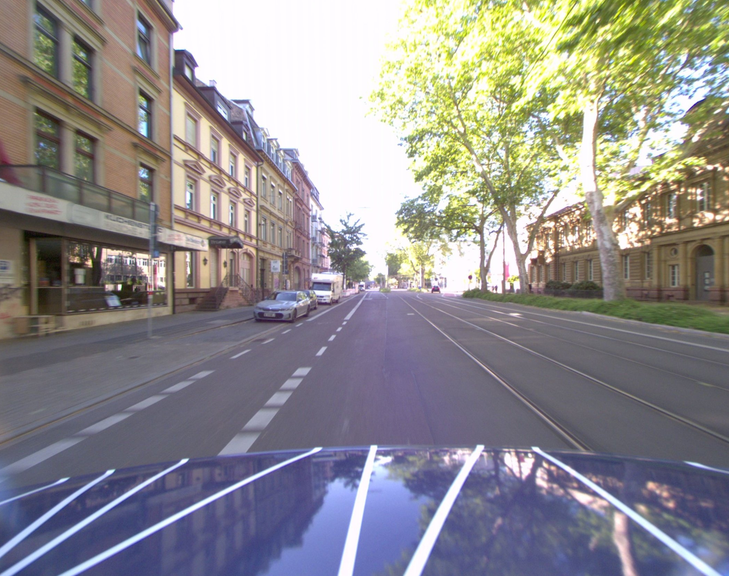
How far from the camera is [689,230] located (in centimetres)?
2089

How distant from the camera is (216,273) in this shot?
20755mm

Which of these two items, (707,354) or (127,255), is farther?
(127,255)

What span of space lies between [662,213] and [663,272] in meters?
4.50

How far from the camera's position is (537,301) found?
21.7m

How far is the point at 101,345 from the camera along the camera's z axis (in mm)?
8925

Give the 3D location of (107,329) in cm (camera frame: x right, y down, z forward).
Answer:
(-951, 152, 1196)

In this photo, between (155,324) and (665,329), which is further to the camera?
(155,324)

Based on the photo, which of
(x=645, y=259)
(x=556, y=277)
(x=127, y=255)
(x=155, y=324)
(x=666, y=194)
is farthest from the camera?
(x=556, y=277)

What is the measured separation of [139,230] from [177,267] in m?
5.35

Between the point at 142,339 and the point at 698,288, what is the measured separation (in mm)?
32053

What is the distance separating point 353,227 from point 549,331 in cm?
4167

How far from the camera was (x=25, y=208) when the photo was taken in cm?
790

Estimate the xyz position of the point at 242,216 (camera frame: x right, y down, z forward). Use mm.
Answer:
(-9224, -5405, 24219)

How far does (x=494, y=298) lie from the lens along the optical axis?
3000 centimetres

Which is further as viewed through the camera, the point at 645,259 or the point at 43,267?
the point at 645,259

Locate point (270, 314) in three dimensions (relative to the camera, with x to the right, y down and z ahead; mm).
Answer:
(-4147, 1184, 14093)

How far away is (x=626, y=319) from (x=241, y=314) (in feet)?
60.4

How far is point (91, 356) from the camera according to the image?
7644mm

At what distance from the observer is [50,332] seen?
954 centimetres

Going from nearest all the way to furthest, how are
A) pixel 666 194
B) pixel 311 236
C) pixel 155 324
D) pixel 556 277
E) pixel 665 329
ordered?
pixel 665 329, pixel 155 324, pixel 666 194, pixel 556 277, pixel 311 236

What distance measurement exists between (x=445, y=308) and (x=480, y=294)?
1502cm

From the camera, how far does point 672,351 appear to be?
24.7 feet
